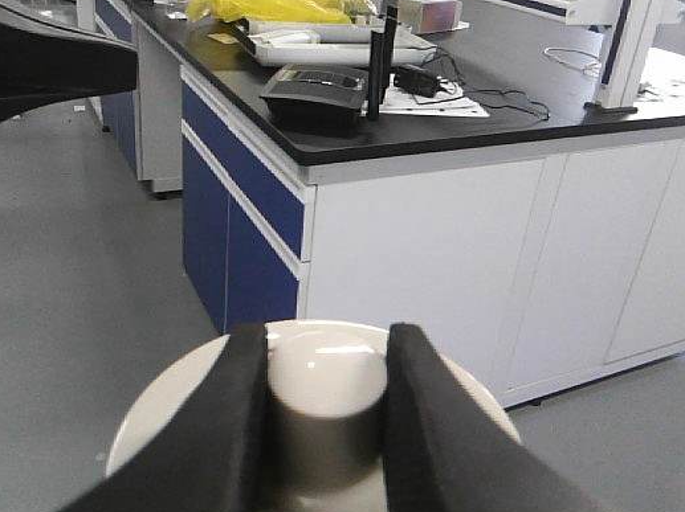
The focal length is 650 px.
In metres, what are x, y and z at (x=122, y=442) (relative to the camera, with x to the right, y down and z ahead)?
(-0.039, 0.033, 0.117)

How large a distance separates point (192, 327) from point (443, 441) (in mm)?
1824

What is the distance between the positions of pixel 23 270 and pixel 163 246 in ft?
1.44

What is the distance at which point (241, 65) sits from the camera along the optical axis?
56.49 inches

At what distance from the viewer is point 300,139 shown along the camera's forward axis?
3.488ft

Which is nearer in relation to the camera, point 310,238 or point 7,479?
point 310,238

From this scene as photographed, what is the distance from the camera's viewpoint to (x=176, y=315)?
1.89 meters

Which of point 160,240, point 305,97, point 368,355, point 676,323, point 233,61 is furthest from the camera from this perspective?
point 160,240

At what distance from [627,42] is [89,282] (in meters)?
1.60

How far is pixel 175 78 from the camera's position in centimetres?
233.7

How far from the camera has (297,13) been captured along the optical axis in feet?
5.33

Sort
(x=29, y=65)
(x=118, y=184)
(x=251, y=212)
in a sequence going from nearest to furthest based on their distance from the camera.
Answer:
1. (x=29, y=65)
2. (x=251, y=212)
3. (x=118, y=184)

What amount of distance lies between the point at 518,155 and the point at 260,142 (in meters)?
0.49

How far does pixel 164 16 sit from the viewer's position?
185.1 cm

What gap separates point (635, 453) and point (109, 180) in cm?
213.3

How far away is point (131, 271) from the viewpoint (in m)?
2.07

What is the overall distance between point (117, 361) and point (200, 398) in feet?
5.63

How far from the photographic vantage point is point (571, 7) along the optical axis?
1.24 m

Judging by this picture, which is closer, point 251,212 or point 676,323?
point 251,212

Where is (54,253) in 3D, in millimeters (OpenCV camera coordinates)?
(-948, -9, 2142)

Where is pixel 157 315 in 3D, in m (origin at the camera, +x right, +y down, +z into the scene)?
(-0.533, 0.171, 1.882)

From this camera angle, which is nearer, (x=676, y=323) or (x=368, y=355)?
(x=368, y=355)

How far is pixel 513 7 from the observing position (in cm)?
137.1
